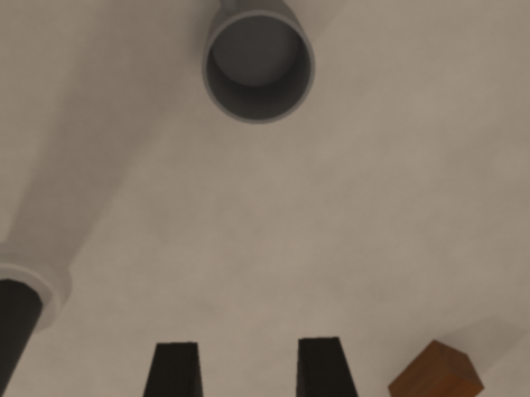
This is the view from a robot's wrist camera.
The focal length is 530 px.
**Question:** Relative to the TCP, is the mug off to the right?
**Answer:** yes

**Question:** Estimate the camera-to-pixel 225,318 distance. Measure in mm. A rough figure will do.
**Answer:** 552 millimeters

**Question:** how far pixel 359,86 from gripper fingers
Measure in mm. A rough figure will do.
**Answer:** 347 millimeters

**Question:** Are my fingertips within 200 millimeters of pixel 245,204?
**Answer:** no

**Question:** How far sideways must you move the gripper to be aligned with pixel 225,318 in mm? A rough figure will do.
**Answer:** left: 18 millimeters

